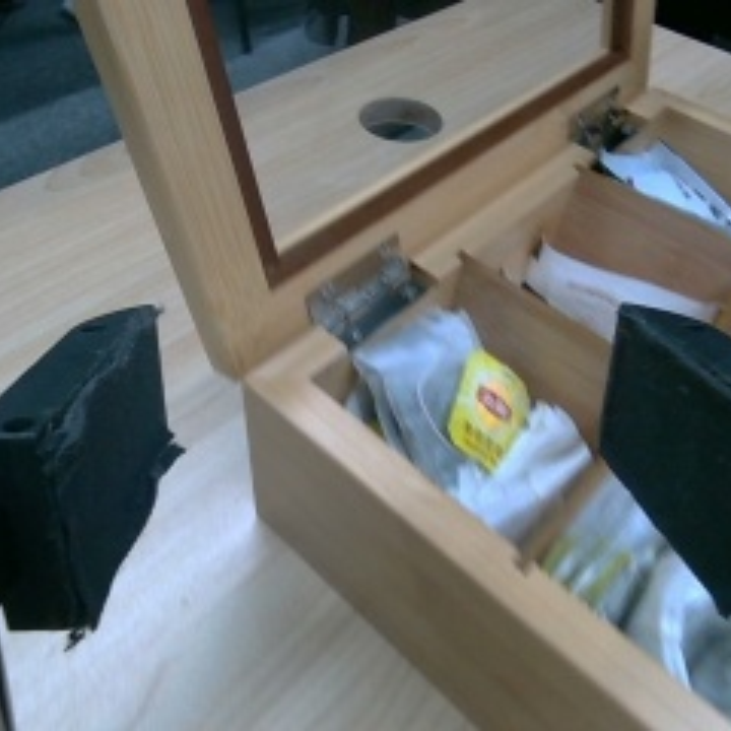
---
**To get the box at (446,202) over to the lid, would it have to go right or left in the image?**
Left

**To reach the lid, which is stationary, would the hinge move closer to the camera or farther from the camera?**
Farther

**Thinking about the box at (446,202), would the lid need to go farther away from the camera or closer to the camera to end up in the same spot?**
Closer

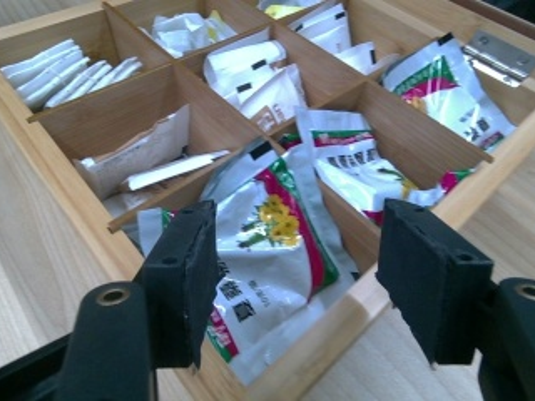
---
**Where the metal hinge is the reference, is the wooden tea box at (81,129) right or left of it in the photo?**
Left

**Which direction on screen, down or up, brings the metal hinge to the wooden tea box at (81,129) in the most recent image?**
Down

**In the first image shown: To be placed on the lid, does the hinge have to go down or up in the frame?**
Up

